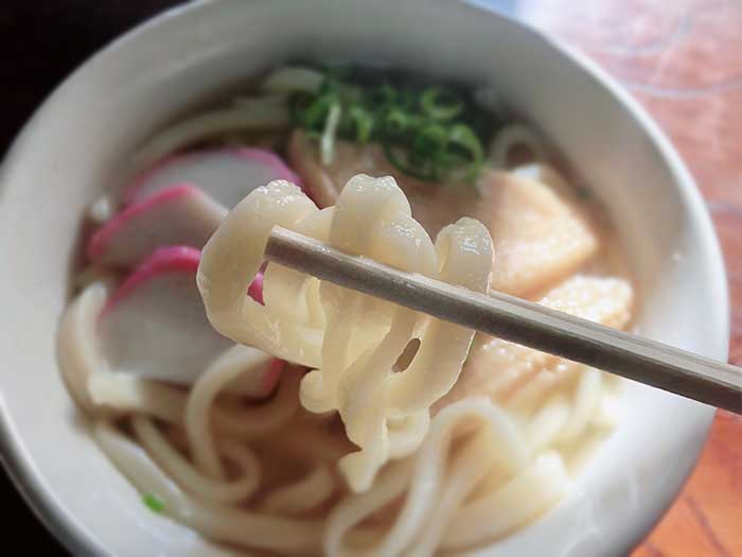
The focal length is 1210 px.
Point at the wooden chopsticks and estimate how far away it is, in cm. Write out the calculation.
Pixel: (519, 320)
Endpoints: (269, 244), (740, 393)
Apparent span = sqrt((740 - 269)^2 + (393 - 244)^2) = 494 px
Real span: about 8.5 cm
Distance = focal length * real span / apparent span = 1210 * 8.5 / 494 = 20.8 cm
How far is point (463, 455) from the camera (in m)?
0.267
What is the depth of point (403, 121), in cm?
30.6
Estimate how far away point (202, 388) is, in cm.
27.0
